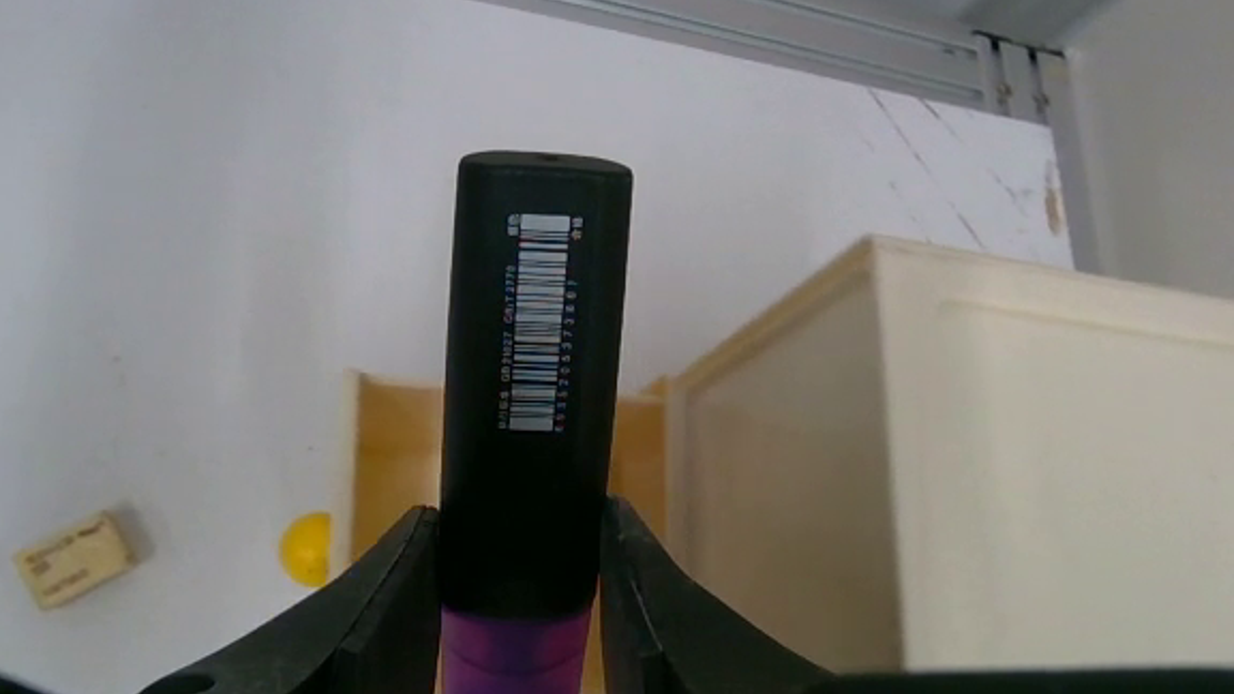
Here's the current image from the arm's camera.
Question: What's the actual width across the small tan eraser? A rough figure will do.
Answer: 22 mm, roughly.

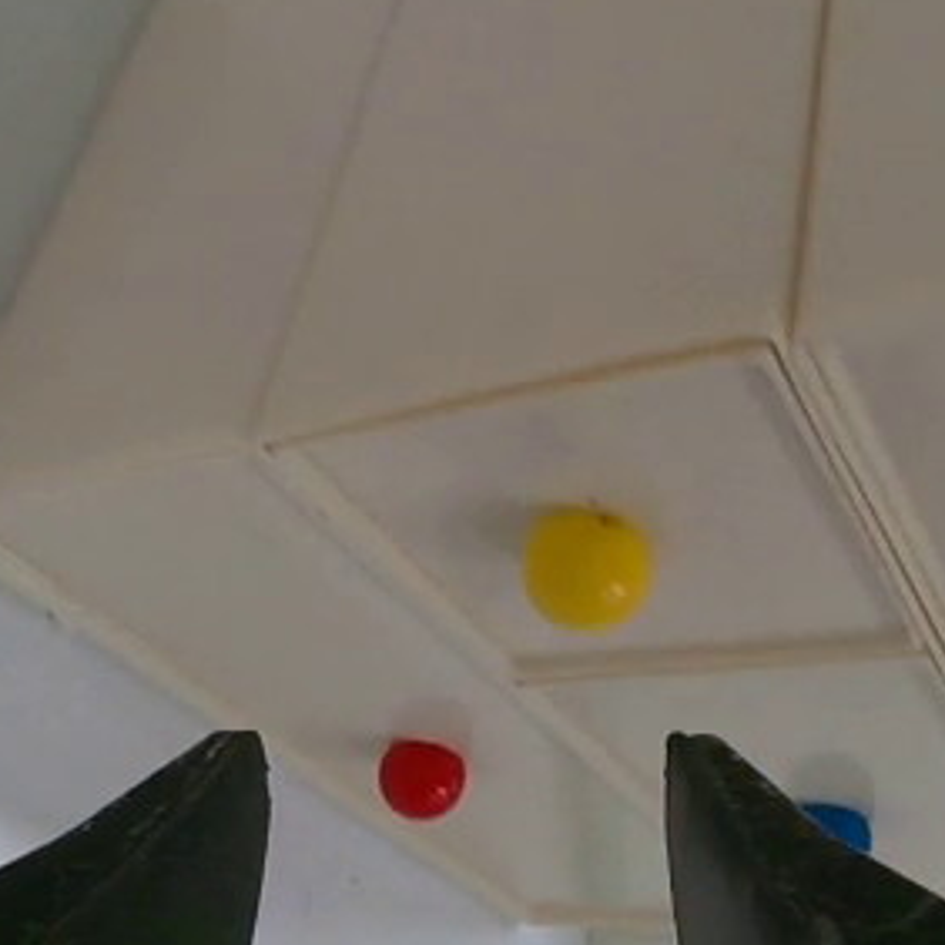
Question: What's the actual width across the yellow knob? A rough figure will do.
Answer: 19 mm, roughly.

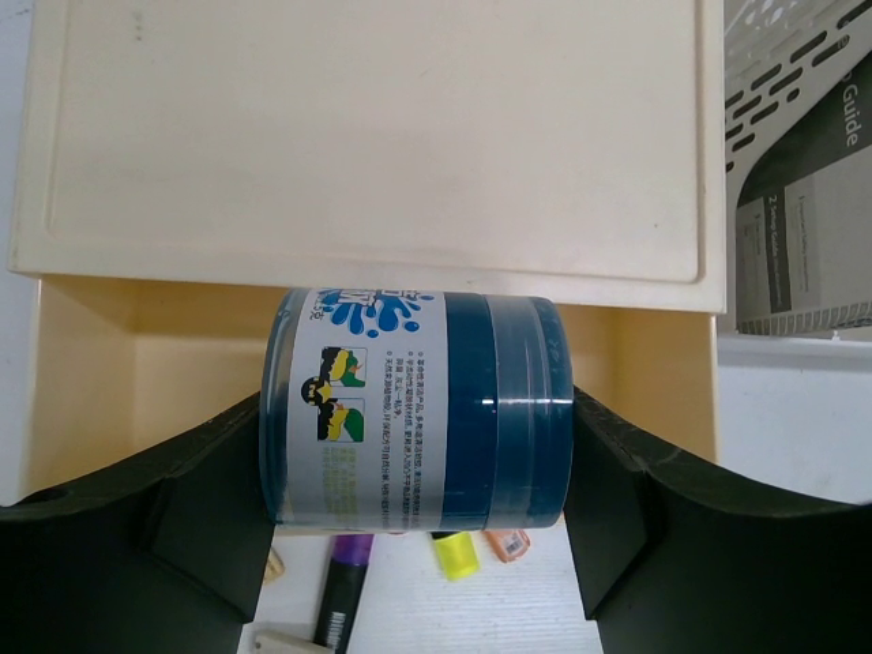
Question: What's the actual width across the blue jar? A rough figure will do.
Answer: 68 mm, roughly.

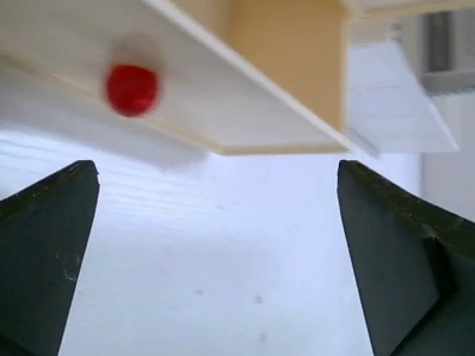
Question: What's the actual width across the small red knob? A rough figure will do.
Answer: 17 mm, roughly.

